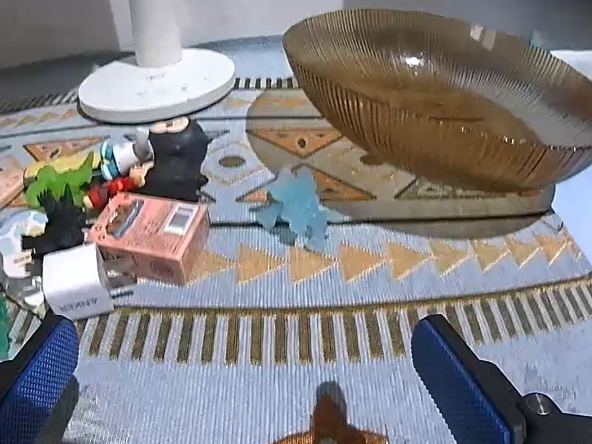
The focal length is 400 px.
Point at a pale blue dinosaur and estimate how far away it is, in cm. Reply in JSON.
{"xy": [299, 208], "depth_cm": 21.9}
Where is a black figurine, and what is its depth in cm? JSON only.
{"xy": [177, 155], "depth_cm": 24.0}
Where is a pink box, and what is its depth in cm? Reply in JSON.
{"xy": [150, 231], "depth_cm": 19.9}
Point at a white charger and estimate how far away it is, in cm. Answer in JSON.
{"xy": [75, 282], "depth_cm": 16.5}
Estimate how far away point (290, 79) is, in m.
0.392
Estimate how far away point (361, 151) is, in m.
0.285
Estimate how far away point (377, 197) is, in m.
0.243
